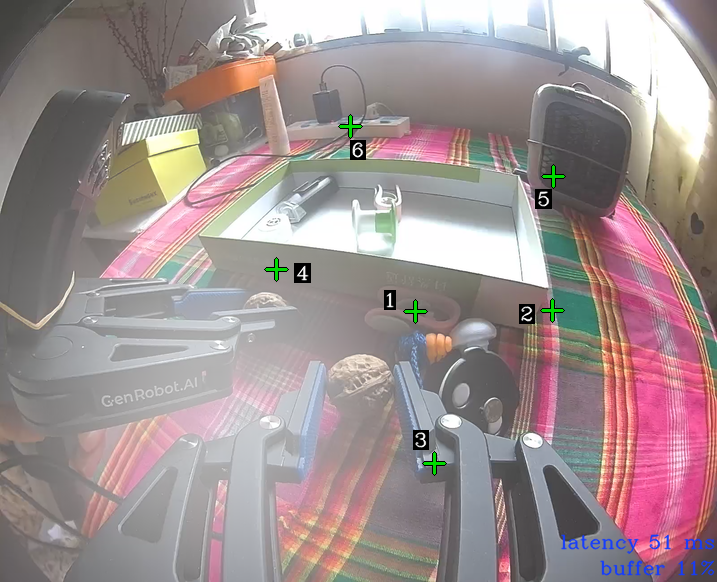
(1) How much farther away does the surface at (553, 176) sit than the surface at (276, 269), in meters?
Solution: It's 0.028 meters farther away.
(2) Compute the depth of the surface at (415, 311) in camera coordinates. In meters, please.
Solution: 0.142 meters.
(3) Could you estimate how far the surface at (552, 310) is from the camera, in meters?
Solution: About 0.145 meters.
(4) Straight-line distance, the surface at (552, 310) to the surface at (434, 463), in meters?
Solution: Around 0.138 meters, point to point.
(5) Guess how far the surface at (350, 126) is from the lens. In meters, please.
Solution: Around 0.414 meters.
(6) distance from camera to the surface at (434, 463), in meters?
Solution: About 0.064 meters.
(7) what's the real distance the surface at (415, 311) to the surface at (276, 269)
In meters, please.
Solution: roughly 0.097 meters
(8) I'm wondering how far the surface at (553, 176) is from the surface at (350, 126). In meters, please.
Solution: 0.346 meters or so.
